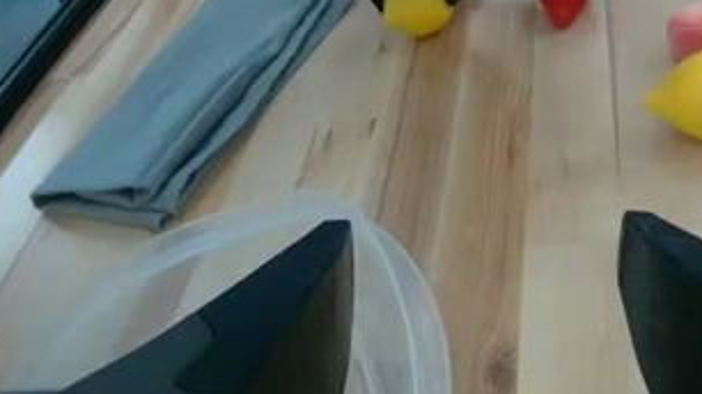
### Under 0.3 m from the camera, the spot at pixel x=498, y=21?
No

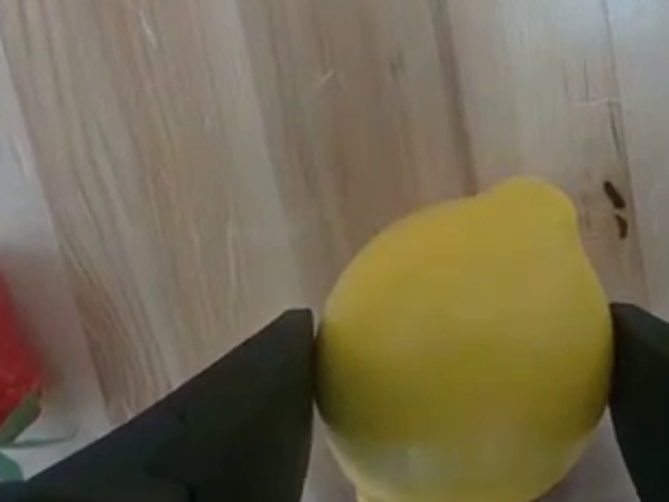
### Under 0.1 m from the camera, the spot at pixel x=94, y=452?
Yes

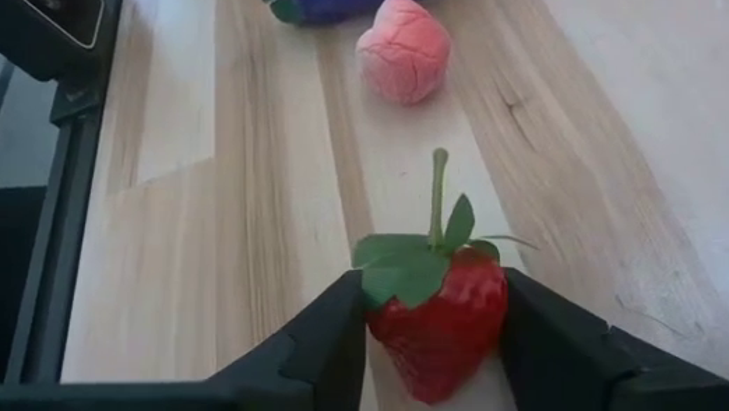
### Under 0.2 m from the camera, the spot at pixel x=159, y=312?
Yes

